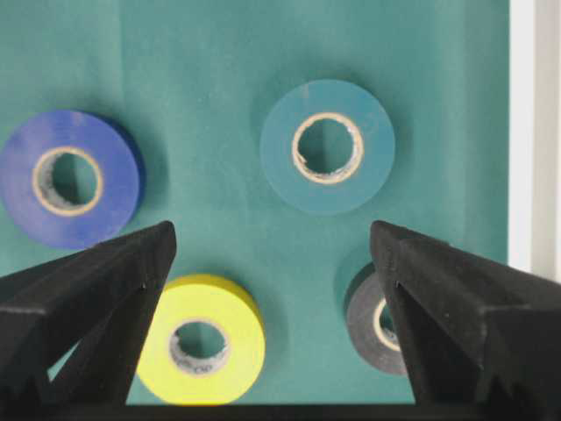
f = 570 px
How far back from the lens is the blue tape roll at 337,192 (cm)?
Close to 30.6 cm.
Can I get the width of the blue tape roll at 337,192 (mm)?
69 mm wide.
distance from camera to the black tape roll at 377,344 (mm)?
313 mm, roughly.
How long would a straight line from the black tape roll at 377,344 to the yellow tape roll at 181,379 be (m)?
roughly 0.111 m
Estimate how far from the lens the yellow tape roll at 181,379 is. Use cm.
The depth is 32.2 cm.
